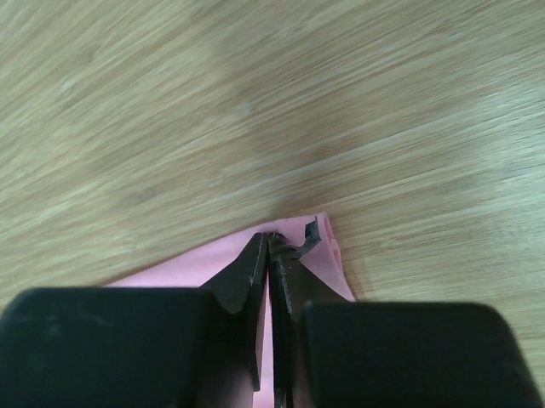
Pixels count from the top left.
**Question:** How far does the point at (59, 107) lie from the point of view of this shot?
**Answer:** around 169 mm

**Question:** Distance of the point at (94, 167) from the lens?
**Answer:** around 175 mm

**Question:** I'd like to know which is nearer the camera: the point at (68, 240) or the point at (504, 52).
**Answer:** the point at (504, 52)

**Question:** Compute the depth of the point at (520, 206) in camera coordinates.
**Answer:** around 117 mm

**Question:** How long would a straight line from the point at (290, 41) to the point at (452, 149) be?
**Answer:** around 71 mm

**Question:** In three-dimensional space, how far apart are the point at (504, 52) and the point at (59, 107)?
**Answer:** around 194 mm

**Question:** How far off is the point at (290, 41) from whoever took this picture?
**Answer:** around 123 mm

